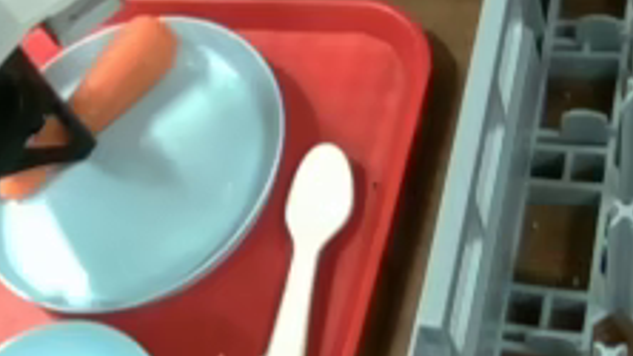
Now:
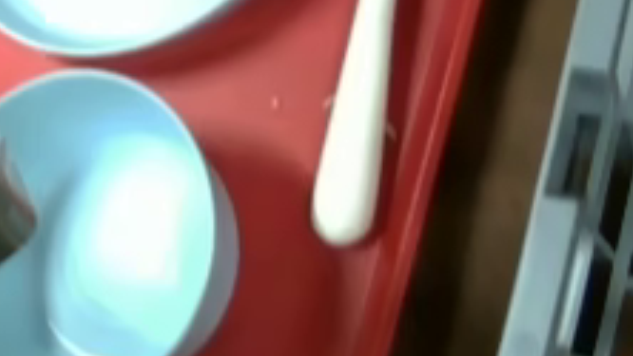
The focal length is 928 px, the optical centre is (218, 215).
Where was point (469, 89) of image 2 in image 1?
[364, 353]
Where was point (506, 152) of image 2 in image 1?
out of view
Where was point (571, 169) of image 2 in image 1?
out of view
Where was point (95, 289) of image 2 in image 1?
out of view
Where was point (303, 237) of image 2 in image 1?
out of view
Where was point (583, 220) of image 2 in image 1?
out of view
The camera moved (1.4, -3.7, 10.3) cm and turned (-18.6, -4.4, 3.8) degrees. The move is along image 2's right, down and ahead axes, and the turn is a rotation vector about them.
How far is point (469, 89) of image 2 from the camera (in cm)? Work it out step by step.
Match in image 1: (364, 353)
Lens distortion: small
With the camera's turn undone = (364, 353) rotated by (18.6, 4.4, -3.8) degrees = (439, 36)
Parallax in y = 36 - 89 = -53 px
Pixels from centre = 36 - 215 = -179 px
Depth = (focal length * move down - pixels from centre * move ahead) / parallax = (928 * (-3.7) - (-179) * 10.3) / (-53) = (-3433.6 - (-1843.7)) / (-53) = -1589.9 / (-53) = 30.0 cm
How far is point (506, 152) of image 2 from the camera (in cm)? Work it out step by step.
Match in image 1: out of view, so can't triangulate
Depth ~ 29.9 cm
